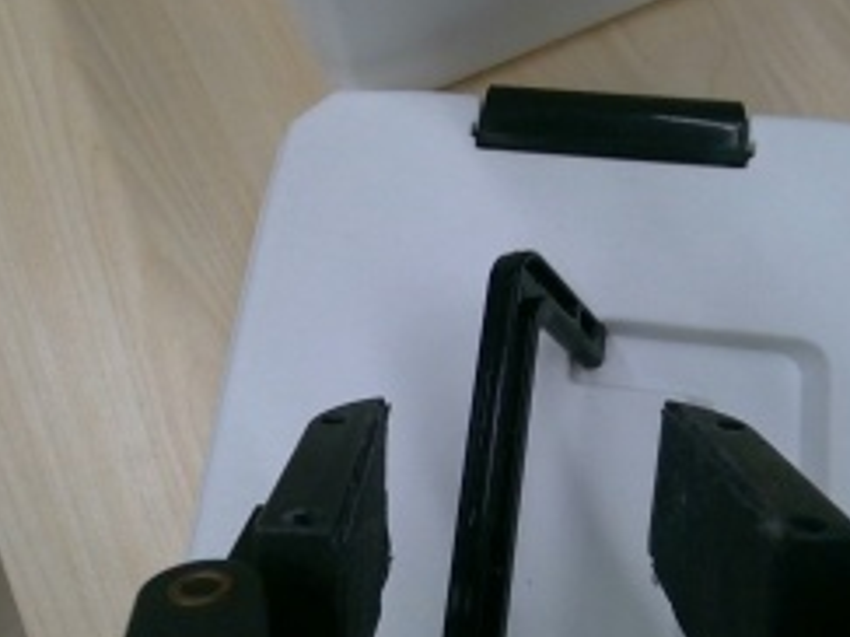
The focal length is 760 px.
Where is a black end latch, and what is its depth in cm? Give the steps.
Position in the image: (613, 124)
Endpoints: (481, 117), (750, 135)
Span in the image = √((750 - 481)² + (135 - 117)²) = 270 px
True span ≈ 6.6 cm
Depth = focal length · true span / span in the image = 760 · 6.6 / 270 = 18.6 cm
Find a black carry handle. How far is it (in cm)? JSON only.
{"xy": [498, 509], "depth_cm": 13.4}
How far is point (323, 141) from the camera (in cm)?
19.8
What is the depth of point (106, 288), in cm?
22.2
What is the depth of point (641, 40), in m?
0.234
